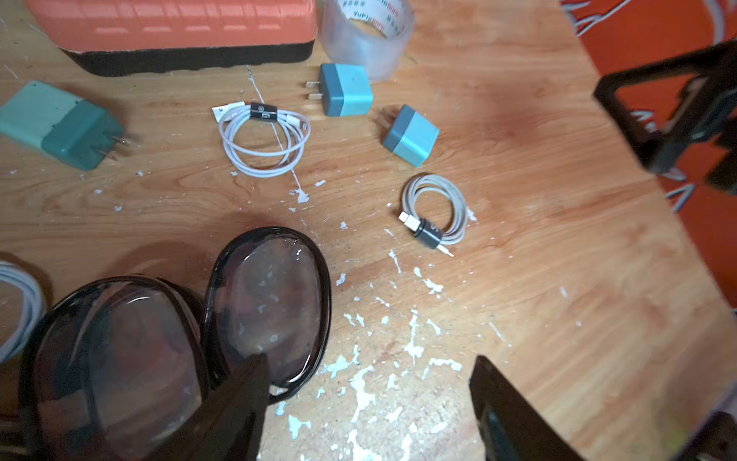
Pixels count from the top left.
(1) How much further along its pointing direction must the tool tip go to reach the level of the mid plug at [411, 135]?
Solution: 0.196 m
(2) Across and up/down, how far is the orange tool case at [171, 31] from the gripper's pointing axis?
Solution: Left by 0.147 m; up by 0.120 m
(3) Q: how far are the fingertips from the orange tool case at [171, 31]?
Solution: 0.252 m
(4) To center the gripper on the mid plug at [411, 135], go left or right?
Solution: Right
